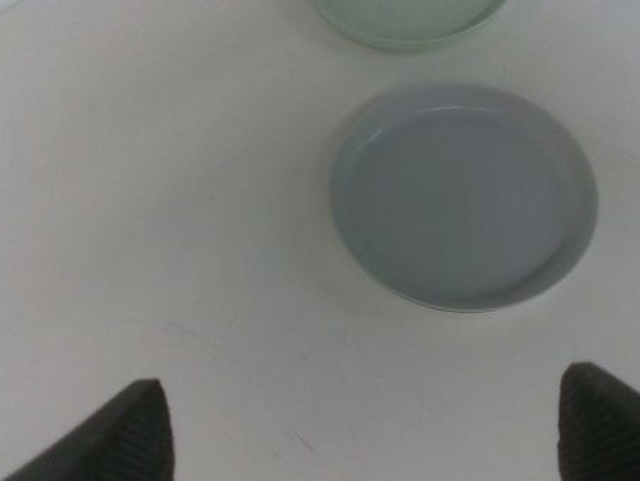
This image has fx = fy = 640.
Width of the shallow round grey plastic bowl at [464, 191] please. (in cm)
About 17.9 centimeters, judging by the image.
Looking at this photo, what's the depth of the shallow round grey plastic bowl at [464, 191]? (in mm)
Roughly 452 millimeters from the viewpoint.
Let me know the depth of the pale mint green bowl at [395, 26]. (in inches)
I'd estimate 21.1 inches.
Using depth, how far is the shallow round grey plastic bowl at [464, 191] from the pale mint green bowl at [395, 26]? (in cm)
Just about 17.4 centimeters.
